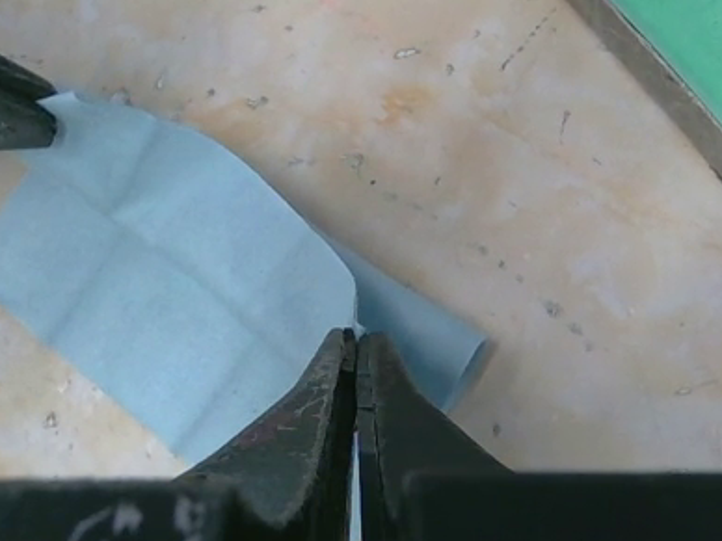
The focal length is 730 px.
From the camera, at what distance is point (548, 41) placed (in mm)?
183

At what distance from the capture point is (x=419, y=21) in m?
0.193

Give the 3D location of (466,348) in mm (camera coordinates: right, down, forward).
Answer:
(24, 18, 167)

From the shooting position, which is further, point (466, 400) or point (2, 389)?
point (2, 389)

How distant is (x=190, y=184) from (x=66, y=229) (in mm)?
50

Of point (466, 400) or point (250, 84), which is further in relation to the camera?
point (250, 84)

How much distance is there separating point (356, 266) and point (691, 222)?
0.259 ft

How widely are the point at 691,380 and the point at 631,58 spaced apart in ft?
0.250

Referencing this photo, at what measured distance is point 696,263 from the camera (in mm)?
164

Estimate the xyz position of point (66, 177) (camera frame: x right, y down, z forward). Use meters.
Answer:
(-0.074, -0.024, 0.185)

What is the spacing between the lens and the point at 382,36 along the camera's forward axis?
195 millimetres

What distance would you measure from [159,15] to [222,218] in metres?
0.077

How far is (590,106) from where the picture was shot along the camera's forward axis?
0.177m

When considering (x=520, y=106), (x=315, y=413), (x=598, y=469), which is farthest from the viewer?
(x=520, y=106)

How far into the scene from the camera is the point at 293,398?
0.108 metres

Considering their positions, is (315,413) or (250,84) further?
(250,84)

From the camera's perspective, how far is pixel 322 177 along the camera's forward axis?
19.1 cm

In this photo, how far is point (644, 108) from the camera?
17.4 centimetres

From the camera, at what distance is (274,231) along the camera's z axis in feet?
0.569

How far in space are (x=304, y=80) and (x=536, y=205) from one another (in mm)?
72

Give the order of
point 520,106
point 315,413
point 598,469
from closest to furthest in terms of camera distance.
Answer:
point 315,413
point 598,469
point 520,106

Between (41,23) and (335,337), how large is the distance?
0.152m

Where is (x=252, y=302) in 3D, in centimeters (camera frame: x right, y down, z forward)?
(-2.6, 0.8, 17.7)
